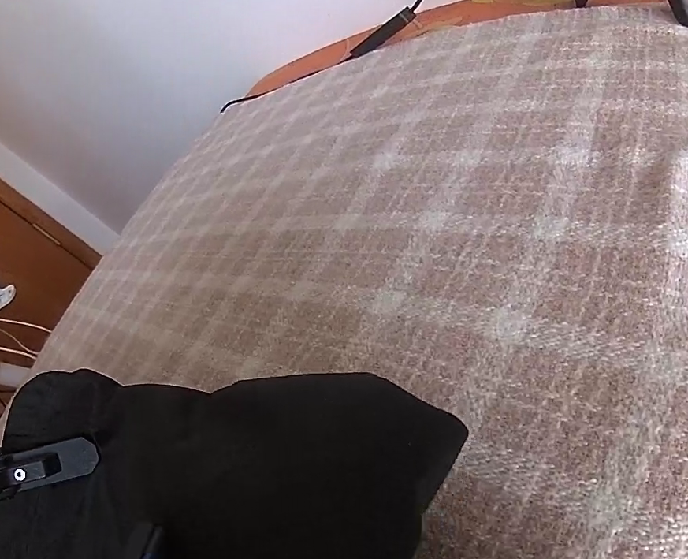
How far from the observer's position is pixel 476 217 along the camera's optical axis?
0.574 feet

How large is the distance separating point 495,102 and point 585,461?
0.18m

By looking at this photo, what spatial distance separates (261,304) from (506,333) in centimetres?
11.7

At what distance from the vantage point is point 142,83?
0.74 metres

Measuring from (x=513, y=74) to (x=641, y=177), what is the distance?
0.11 metres

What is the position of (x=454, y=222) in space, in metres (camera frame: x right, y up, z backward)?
(0.042, 0.023, -0.180)

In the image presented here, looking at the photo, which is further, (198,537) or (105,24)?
(105,24)

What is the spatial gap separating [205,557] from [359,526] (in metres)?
0.04

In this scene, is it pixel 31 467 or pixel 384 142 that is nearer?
pixel 31 467

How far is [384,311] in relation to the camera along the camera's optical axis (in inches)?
6.67

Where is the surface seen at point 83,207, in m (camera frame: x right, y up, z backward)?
(-0.893, 0.298, -1.538)

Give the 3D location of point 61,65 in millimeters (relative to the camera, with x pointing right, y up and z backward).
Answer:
(-502, 455, -765)

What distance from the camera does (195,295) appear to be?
10.36 inches

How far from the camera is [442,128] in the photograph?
230 mm

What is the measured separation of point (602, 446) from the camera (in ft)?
0.33

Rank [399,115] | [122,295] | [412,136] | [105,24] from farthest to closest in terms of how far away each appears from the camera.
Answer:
[105,24], [122,295], [399,115], [412,136]

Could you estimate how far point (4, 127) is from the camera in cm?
117.7

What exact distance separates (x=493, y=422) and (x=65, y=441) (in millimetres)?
175

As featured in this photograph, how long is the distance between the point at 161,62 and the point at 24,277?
41.08 inches

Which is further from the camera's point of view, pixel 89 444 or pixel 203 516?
pixel 89 444

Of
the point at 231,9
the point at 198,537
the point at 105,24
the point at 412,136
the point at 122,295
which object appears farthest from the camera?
the point at 105,24

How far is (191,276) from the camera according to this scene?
0.28 metres

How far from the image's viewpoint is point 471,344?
0.14 meters
